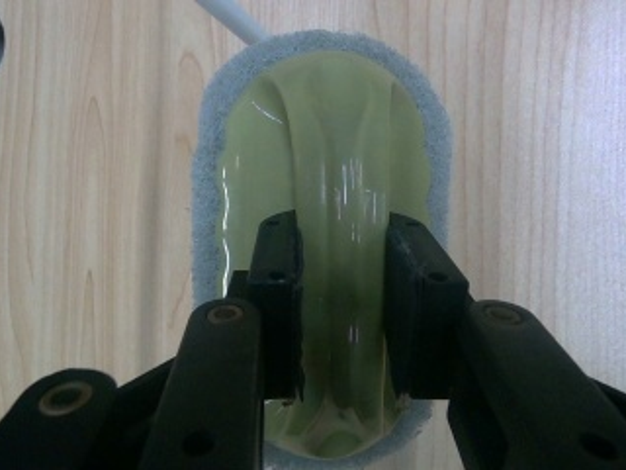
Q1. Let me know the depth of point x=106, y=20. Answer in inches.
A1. roughly 9.3 inches

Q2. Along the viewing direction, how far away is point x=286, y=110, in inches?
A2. roughly 3.8 inches

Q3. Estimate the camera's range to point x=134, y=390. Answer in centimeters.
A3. roughly 6.5 centimeters

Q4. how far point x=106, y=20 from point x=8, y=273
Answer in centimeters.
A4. roughly 16.7 centimeters

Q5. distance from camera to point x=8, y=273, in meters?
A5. roughly 0.262 meters

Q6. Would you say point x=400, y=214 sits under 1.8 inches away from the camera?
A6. no

